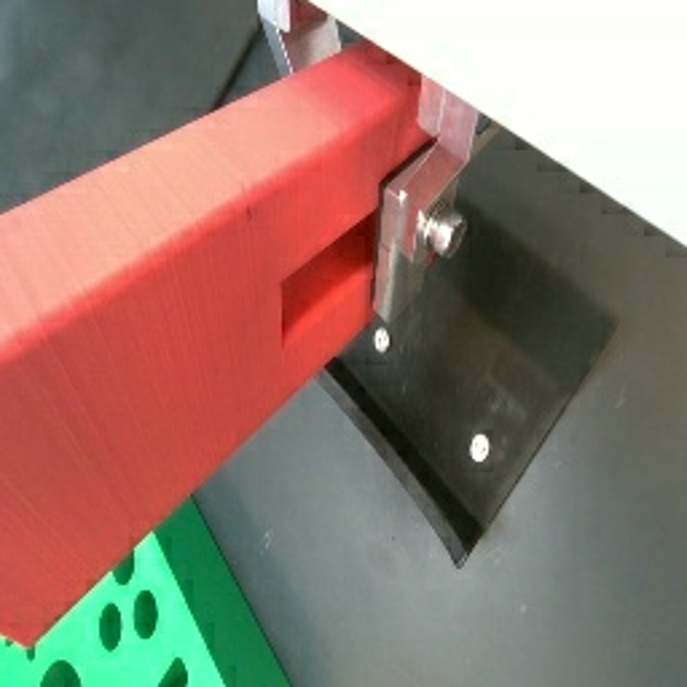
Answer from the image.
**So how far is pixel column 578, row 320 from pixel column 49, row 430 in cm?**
24.2

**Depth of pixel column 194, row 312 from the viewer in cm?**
8.9

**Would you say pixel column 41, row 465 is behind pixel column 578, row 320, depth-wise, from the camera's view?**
Nope

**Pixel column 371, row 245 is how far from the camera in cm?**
13.6

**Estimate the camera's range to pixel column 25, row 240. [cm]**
7.6

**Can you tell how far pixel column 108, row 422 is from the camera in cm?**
8.5

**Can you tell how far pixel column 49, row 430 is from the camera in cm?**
7.6

